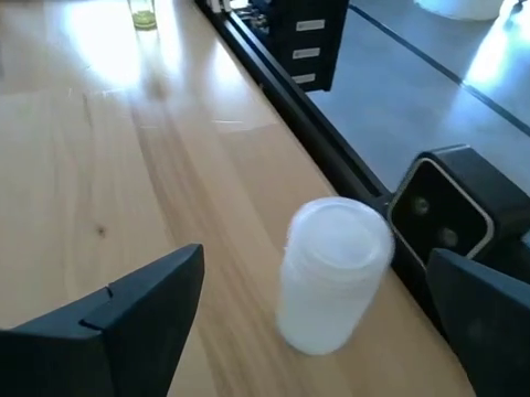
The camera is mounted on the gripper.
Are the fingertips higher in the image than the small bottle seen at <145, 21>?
no

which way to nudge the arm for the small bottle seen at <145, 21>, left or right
left

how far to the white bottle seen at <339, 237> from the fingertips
approx. 1.1 centimeters

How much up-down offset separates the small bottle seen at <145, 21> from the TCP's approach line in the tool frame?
10.1 centimeters up

